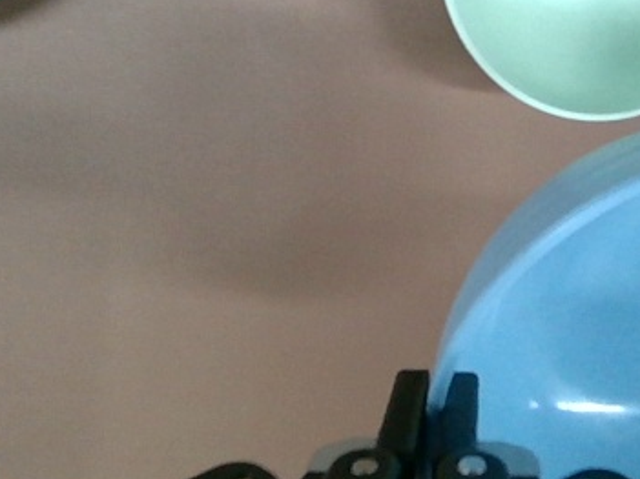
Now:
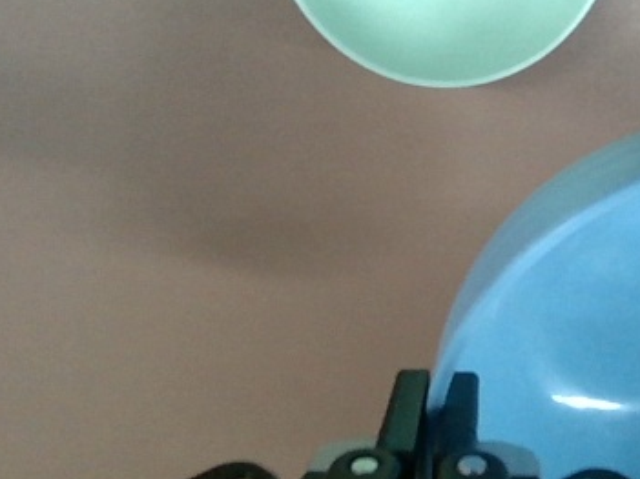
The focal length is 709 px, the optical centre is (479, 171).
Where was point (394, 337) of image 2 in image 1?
hidden
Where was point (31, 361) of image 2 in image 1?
[215, 403]
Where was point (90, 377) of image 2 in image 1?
[267, 415]
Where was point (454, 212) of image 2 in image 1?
hidden
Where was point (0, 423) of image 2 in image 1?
[189, 461]
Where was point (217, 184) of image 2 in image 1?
[378, 225]
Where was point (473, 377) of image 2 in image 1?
on the gripper
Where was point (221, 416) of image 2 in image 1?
hidden
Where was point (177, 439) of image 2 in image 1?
hidden
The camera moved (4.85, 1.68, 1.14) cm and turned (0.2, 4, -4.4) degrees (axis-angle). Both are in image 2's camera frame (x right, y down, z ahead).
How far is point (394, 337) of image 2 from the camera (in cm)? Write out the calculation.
In image 1: hidden, so can't triangulate
Depth ≈ 38.0 cm
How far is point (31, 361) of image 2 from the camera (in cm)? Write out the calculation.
In image 1: (215, 403)
Lens distortion: small
With the camera's turn undone = (215, 403) rotated by (-0.2, -4, 4.4) degrees = (139, 389)
Disparity in x = 139 − 31 = 108 px
Pixels from centre = 139 − 479 = -340 px
Depth = (focal length × move right − pixels from centre × move ahead) / disparity = (709 × 4.85 − (-340) × 1.14) / 108 = (3438.65 − (-387.6)) / 108 = 3826.25 / 108 = 35.4 cm
